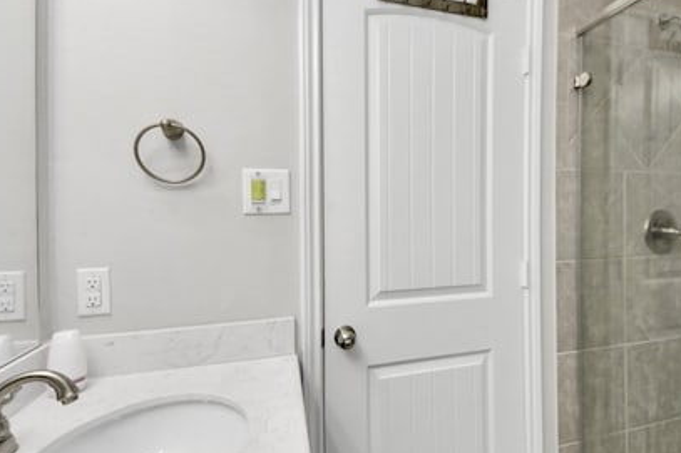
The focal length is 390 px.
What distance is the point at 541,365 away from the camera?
1.30 m

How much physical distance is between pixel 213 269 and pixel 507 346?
977 mm

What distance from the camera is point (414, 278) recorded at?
1.22 meters

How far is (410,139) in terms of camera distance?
3.94 feet

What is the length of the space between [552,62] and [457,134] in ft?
1.57

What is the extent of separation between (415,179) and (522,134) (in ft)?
1.44

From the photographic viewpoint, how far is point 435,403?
1.26 metres

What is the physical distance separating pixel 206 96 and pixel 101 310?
2.01ft

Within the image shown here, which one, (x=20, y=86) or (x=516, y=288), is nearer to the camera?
(x=20, y=86)

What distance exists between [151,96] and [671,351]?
6.09 feet

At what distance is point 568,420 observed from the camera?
1326 mm

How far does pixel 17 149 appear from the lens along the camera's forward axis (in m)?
1.03

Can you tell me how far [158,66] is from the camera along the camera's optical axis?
1113mm

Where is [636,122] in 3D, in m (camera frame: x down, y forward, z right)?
(-0.37, 1.21, 1.05)

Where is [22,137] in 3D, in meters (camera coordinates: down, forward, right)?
(-0.21, 1.05, -0.71)

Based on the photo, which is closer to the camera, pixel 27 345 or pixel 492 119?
pixel 27 345

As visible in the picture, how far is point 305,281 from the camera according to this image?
118 cm

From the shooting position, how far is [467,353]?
4.16ft

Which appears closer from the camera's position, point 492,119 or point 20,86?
point 20,86

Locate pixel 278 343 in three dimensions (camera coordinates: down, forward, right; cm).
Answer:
(33, 116, -16)

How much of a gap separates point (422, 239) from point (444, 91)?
19.2 inches
